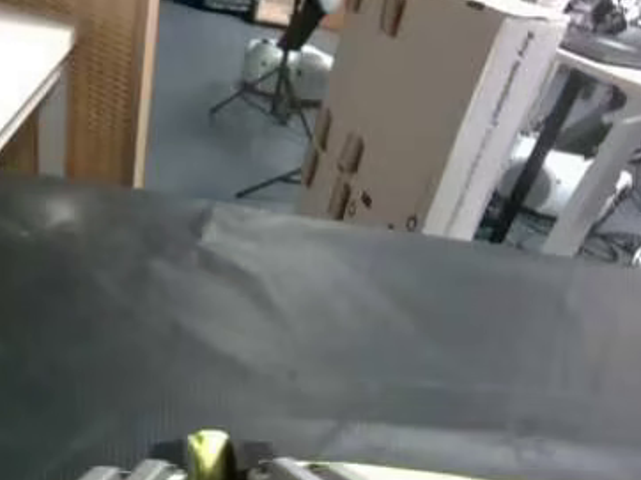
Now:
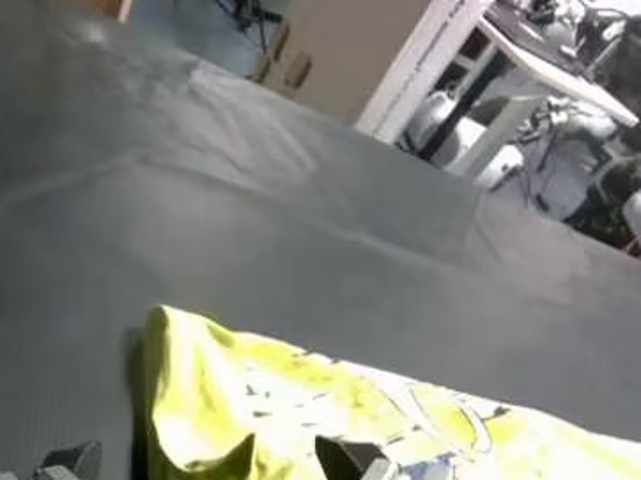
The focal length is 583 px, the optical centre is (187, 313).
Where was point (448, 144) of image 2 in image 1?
[539, 186]
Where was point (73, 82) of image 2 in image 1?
[17, 302]
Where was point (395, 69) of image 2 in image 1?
[468, 129]
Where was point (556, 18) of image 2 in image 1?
[629, 23]
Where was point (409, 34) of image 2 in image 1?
[475, 87]
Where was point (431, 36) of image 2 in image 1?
[501, 82]
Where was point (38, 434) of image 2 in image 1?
out of view
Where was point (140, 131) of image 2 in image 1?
[124, 360]
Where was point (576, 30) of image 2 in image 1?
out of view
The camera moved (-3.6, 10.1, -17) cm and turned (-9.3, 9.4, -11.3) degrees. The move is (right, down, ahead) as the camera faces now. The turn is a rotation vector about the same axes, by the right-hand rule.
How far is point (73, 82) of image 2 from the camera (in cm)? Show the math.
In image 1: (17, 302)
Lens distortion: small
Corrected for the turn = (17, 302) rotated by (9.3, -9.4, 11.3) degrees = (-82, 156)
Parallax in x = -82 - 73 = -155 px
Pixels from centre = -82 - 187 = -269 px
Depth = (focal length · move right - pixels from centre · move ahead) / parallax = (583 · (-3.6) - (-269) · (-17)) / (-155) = (-2098.8 - 4573) / (-155) = -6671.8 / (-155) = 43.0 cm
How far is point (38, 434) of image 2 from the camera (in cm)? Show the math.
In image 1: out of view, so can't triangulate
Depth by eye ≈ 23.9 cm
